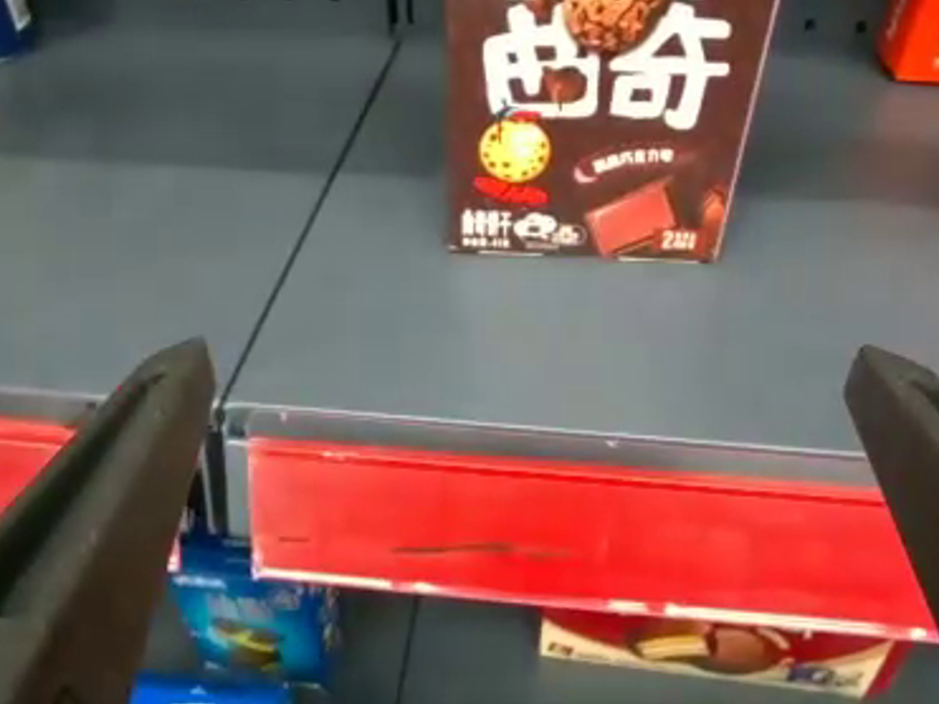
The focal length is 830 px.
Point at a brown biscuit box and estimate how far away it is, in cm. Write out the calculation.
Location: (608, 29)
Edge pixels: (449, 100), (752, 100)
Apparent size = 752 - 449 = 303 px
Real size ≈ 9.2 cm
Distance from the camera = focal length · real size / apparent size = 830 · 9.2 / 303 = 25.2 cm
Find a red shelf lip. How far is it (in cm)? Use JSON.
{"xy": [540, 533], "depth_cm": 22.4}
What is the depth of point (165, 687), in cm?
48.8
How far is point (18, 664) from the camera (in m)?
0.07
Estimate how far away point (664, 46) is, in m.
0.24
